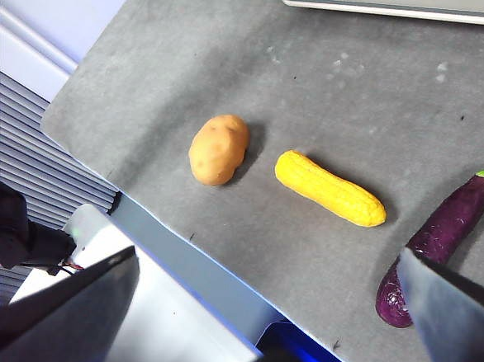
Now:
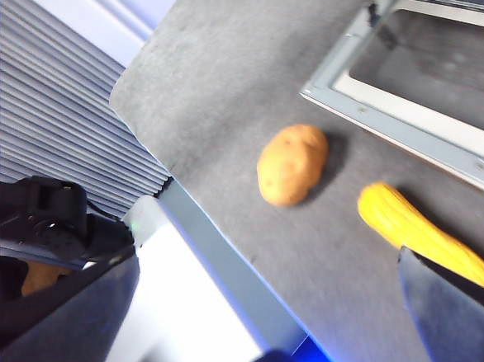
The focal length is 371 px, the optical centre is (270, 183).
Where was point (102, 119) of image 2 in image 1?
[30, 158]
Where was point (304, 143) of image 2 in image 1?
[227, 128]
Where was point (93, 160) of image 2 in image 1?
hidden
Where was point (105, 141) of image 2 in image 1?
[33, 180]
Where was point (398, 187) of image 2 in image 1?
[304, 153]
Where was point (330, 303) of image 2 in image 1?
[260, 255]
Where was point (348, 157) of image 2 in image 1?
[265, 139]
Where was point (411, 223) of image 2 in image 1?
[314, 173]
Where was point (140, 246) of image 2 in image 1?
[83, 248]
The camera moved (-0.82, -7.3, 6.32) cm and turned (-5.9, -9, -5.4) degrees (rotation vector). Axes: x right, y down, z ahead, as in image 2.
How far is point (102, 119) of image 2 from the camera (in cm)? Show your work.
Match in image 1: (30, 158)
Lens distortion: small
With the camera's turn undone = (30, 158) rotated by (5.9, 9, 5.4) degrees = (108, 104)
Shift in y = 104 − 119 = -15 px
Pixels from centre = 104 − 183 = -79 px
Depth = (focal length × move down − pixels from centre × move ahead) / shift = (371 × (-7.3) − (-79) × 6.32) / (-15) = (-2708.3 − (-499.28)) / (-15) = -2209.02 / (-15) = 147.3 cm
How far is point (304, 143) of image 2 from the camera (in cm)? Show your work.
Match in image 1: (227, 128)
Lens distortion: small
With the camera's turn undone = (227, 128) rotated by (5.9, 9, 5.4) degrees = (292, 87)
Shift in y = 87 − 143 = -56 px
Pixels from centre = 87 − 183 = -96 px
Depth = (focal length × move down − pixels from centre × move ahead) / shift = (371 × (-7.3) − (-96) × 6.32) / (-56) = (-2708.3 − (-606.72)) / (-56) = -2101.58 / (-56) = 37.5 cm
